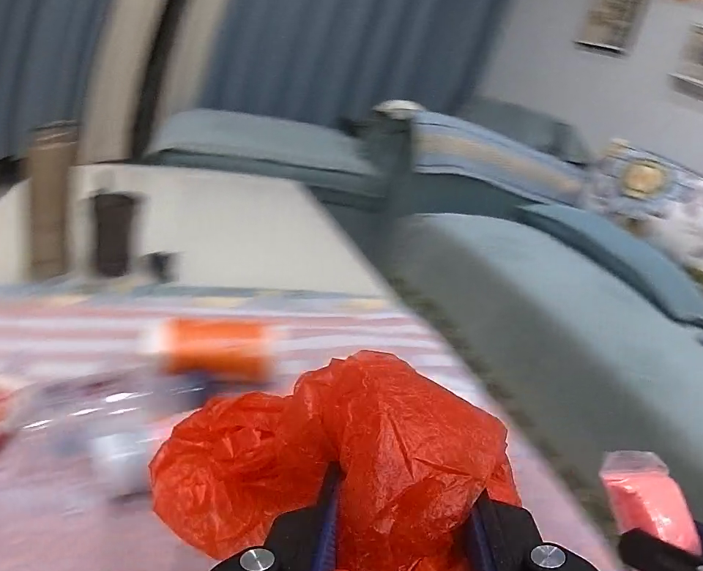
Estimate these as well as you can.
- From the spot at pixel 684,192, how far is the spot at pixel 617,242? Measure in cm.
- about 30.9 cm
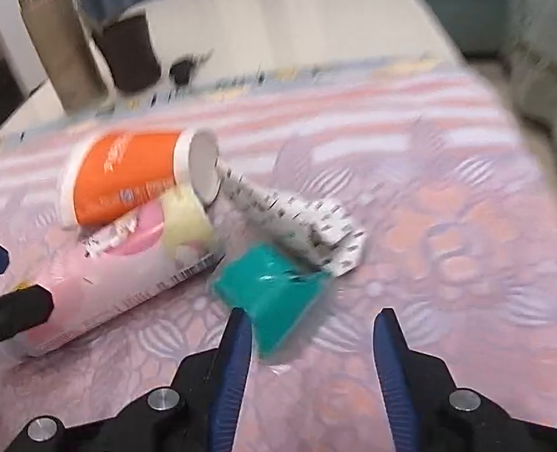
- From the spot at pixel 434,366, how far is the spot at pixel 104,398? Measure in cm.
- about 18.8 cm
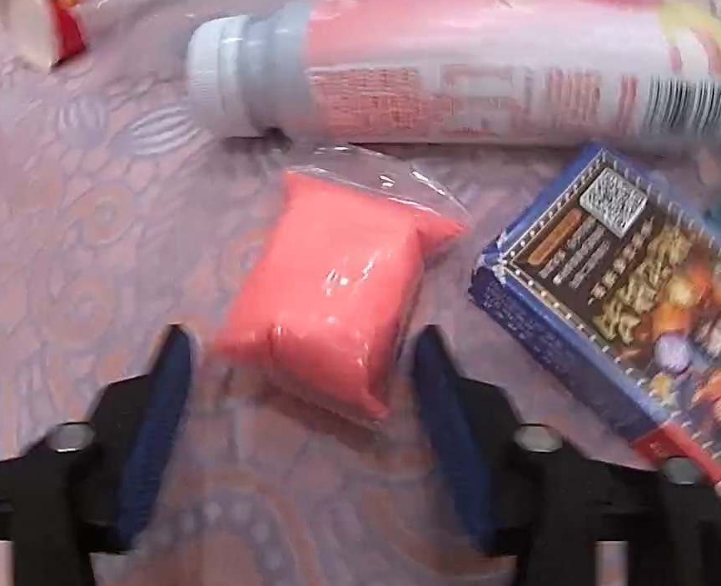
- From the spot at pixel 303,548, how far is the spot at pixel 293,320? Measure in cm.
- about 5.5 cm
